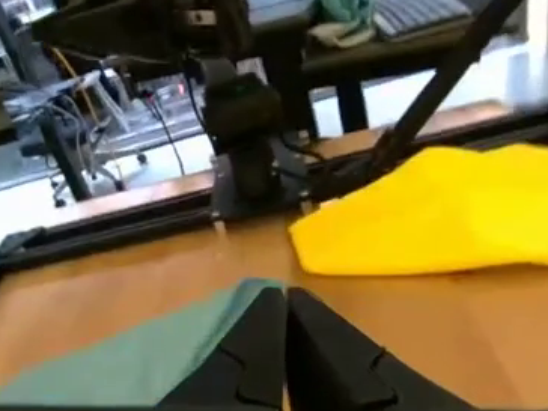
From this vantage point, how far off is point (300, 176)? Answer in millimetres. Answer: Roughly 594 mm
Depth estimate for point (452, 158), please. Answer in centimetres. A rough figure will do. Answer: Roughly 49 cm
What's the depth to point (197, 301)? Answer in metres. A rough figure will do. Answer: Roughly 0.48 m
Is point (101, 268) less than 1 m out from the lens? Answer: Yep
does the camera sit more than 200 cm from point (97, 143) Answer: Yep
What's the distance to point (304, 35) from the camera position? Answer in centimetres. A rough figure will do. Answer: Roughly 87 cm
